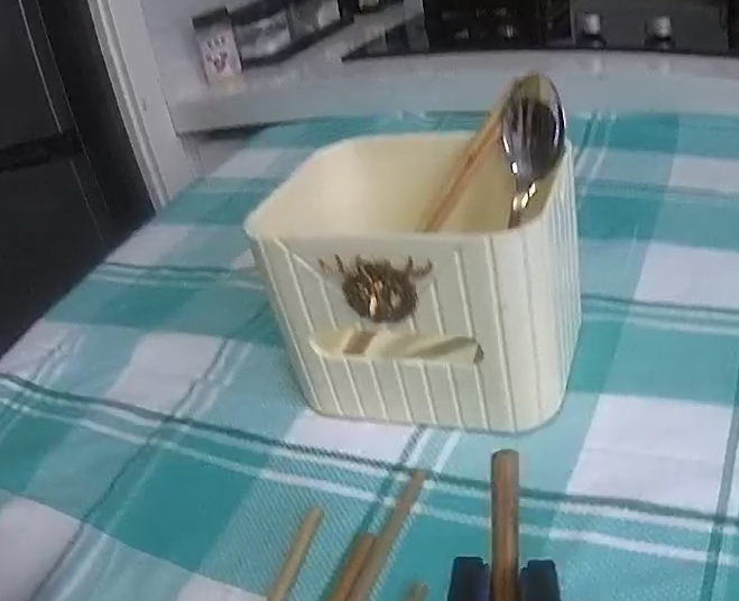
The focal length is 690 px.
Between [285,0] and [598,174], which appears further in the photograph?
[285,0]

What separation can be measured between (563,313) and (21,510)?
36.5cm

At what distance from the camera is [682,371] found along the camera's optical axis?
0.366 m

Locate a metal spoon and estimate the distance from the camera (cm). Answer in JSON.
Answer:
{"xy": [535, 140], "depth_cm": 36.9}

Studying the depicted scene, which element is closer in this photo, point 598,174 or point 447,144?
point 447,144

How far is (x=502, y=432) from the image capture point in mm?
362

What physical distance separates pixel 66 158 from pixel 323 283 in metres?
0.867

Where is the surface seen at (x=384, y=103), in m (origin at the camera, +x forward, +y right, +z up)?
(0.811, 0.012, 0.237)

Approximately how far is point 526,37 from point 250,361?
600mm

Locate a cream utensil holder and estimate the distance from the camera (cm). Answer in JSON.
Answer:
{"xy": [423, 303], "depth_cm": 32.9}

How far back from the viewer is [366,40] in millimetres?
1000

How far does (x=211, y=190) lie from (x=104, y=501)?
0.446 metres

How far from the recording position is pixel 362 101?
2.692 feet

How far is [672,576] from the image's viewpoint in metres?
0.264

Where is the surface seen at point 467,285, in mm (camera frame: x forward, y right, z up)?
(313, 44, 7)

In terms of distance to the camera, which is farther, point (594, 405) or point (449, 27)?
point (449, 27)

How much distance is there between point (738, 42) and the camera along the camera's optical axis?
71.7 centimetres

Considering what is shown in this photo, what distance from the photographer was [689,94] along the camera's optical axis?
0.639m

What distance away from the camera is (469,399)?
356mm
